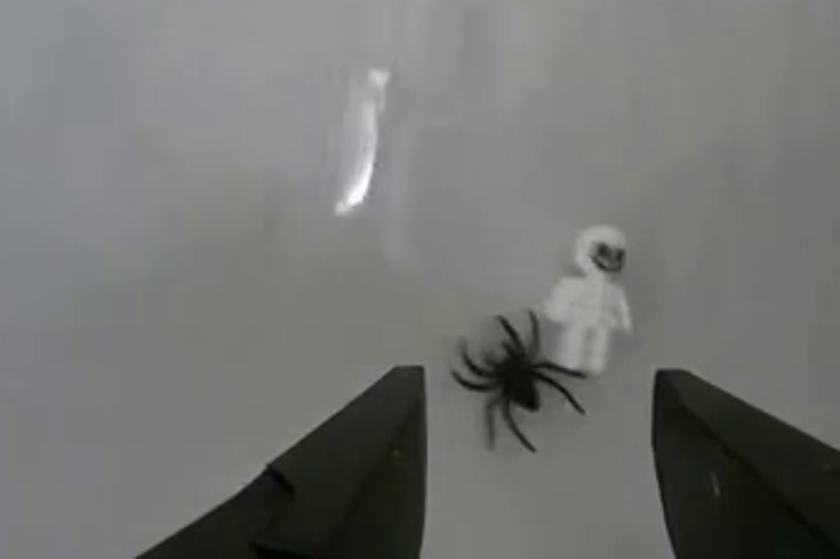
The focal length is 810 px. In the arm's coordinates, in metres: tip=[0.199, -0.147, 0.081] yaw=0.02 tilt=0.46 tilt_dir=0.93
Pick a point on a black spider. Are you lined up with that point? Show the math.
Black spider: at (513, 381)
Going straight down, the gripper lands at: (409, 347)
Error right in the image ≈ 0.025 m
Error up in the image ≈ -0.008 m
Image right, in the arm's axes = (cos(yaw), sin(yaw)) = (cos(0.02), sin(0.02)) = (1.000, 0.020)
Image up, in the arm's axes = (-sin(yaw), cos(yaw)) = (-0.020, 1.000)
Move = error right * image right + error up * image up = 0.025 * (1.000, 0.020) + (-0.008) * (-0.020, 1.000) = (0.025, -0.007) m
New position = tip + move = (0.199, -0.147) + (0.025, -0.007) = (0.224, -0.154) m
Distance to move = sqrt(0.025^2 + (-0.007)^2) = 0.026 m
Lined up (within 0.02 m)? 0.026 >= 0.02, so no
